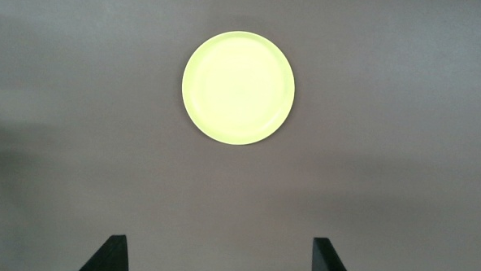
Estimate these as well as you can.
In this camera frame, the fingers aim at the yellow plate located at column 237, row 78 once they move up.
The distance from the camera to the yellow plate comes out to 52.5 cm.
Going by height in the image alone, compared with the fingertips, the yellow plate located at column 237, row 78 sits higher.
